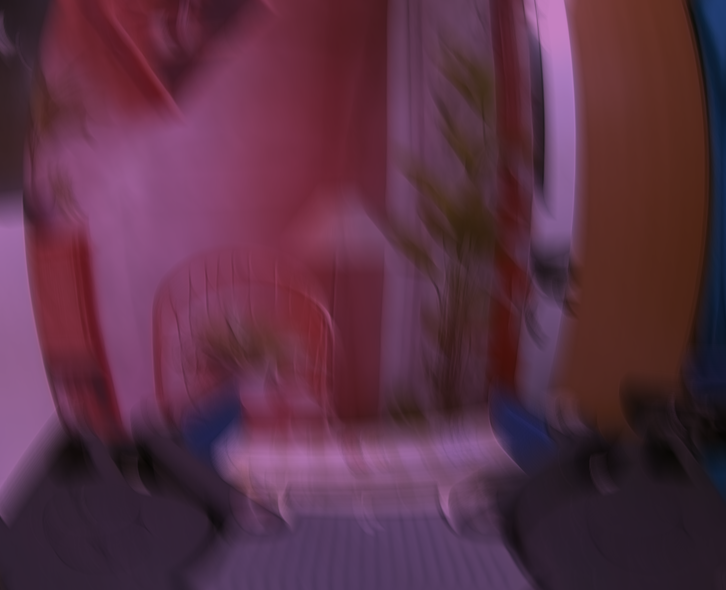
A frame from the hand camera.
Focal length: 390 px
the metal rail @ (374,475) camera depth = 557 millimeters
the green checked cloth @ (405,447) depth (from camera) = 680 millimeters
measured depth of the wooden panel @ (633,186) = 644 millimeters
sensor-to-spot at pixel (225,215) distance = 745 millimeters
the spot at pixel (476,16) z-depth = 754 millimeters
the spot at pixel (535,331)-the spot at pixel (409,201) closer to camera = The spot at pixel (409,201)
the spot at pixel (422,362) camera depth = 911 millimeters
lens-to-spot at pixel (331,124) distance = 751 millimeters
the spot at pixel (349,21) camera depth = 700 millimeters
